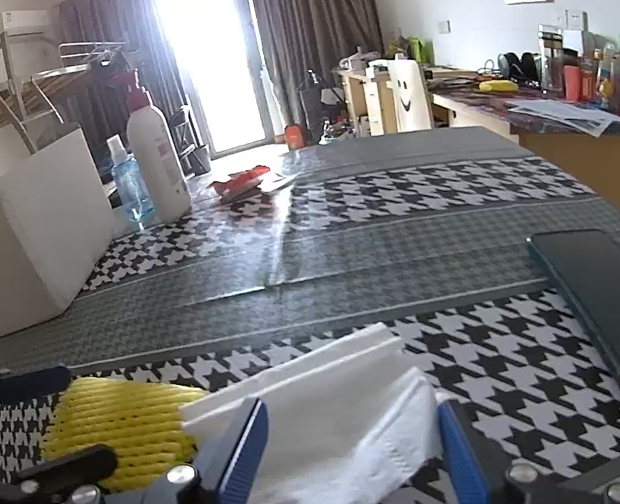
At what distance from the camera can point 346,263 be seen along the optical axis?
0.245m

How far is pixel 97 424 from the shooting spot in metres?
0.141

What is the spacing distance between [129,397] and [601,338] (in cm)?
24.1

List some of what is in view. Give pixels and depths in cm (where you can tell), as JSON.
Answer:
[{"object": "red wrapper", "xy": [241, 184], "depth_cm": 39.5}, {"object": "small blue bottle", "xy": [128, 190], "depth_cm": 43.5}, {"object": "folded white tissue", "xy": [327, 441], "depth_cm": 12.3}, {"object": "white foam block", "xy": [27, 233]}, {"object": "white bottle", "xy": [157, 158], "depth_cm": 36.6}]

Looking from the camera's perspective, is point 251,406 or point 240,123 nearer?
point 251,406

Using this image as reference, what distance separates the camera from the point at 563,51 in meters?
0.720

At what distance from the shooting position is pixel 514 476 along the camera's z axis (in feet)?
0.193

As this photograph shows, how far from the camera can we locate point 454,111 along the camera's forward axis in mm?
828

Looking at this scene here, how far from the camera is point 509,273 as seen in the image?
0.652ft

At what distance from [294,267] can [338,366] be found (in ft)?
0.391

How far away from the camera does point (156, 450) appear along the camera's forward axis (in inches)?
4.97

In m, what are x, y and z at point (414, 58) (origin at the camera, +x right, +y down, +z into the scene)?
(0.707, -1.457, 2.245)

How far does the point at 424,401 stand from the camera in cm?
11.6

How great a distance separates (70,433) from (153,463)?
6.3 centimetres

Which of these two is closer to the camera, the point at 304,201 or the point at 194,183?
the point at 304,201

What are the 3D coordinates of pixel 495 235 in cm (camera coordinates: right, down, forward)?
(13.6, -1.7, 23.7)

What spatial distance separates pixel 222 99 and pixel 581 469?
3.978 m

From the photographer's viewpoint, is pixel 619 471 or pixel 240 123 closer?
pixel 619 471
